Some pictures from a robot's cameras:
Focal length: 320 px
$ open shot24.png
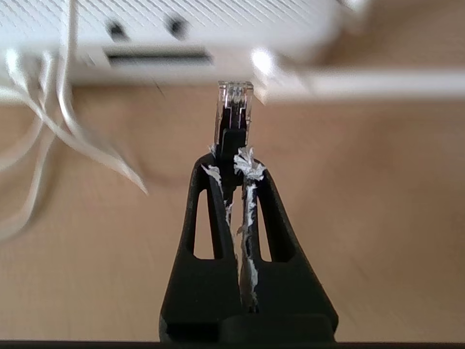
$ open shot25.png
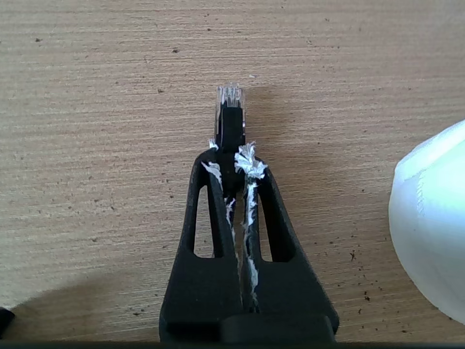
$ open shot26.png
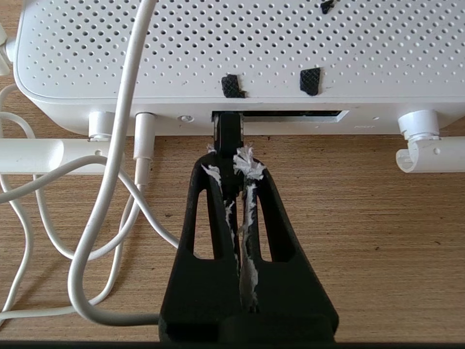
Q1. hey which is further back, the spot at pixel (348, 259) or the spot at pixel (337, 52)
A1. spot at pixel (348, 259)

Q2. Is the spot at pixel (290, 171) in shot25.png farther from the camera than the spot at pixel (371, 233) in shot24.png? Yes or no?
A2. no

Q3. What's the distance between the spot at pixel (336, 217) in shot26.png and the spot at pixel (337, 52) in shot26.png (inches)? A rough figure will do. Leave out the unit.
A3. 3

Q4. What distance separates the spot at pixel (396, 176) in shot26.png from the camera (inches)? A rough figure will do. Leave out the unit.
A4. 7

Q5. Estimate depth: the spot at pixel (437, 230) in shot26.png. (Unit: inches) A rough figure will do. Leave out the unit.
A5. 7

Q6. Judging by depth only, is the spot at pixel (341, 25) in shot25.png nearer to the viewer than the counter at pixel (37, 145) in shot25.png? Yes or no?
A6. no

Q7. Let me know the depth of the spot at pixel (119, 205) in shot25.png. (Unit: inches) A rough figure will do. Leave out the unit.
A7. 5

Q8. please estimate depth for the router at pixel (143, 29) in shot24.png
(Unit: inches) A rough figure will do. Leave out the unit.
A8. 7

